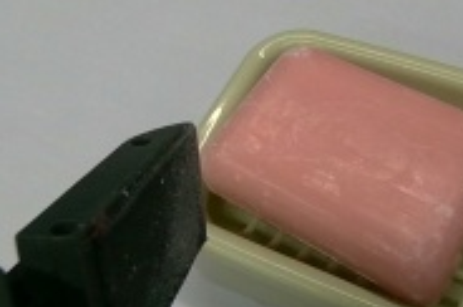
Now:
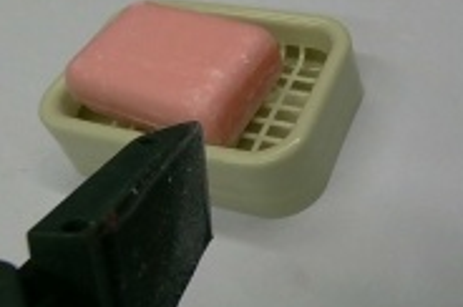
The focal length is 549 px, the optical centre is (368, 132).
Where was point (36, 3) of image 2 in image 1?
out of view
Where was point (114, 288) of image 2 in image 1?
on the gripper
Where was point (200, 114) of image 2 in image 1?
[416, 272]
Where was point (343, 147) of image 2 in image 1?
out of view
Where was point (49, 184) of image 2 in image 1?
hidden
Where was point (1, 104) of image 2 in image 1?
[87, 141]
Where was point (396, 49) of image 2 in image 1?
out of view
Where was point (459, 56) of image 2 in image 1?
out of view
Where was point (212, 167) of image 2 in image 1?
out of view
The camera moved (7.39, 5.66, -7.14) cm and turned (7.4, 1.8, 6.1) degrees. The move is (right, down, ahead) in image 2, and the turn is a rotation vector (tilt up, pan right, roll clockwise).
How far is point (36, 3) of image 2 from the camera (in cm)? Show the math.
Same point in image 1: out of view, so can't triangulate
Estimated depth ≈ 33.1 cm
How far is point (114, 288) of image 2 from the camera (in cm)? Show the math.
Same point in image 1: it moves with the camera, so can't triangulate
Estimated depth ≈ 6.7 cm
